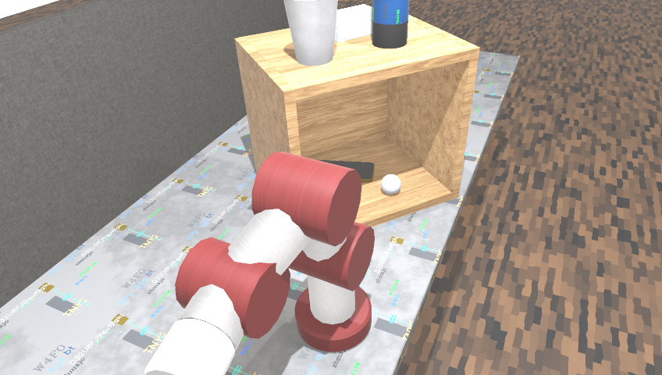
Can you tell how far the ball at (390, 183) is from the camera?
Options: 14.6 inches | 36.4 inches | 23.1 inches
36.4 inches
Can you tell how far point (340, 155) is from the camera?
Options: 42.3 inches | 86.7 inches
42.3 inches
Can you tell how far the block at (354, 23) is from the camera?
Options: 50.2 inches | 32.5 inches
32.5 inches
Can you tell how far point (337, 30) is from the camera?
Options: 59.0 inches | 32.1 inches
32.1 inches
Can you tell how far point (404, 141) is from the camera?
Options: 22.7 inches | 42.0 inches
42.0 inches
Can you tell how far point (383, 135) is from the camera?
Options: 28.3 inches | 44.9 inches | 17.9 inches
44.9 inches
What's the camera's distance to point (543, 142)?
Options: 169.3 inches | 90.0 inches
90.0 inches
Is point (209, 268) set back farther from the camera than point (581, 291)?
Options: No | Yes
No
